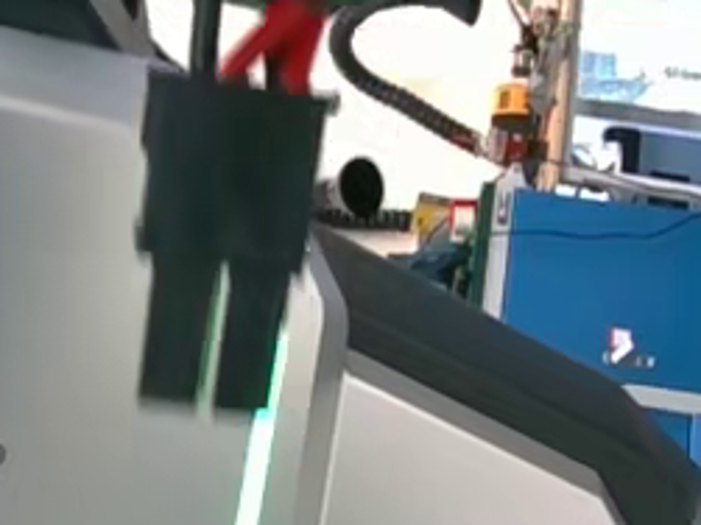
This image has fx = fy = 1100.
Q1. Which way sideways should the black plug move so that it sits halfway across the photo horizontally?
A1. right

Q2. Compared with 2.6 centimetres, is the black plug wider?
A2. no

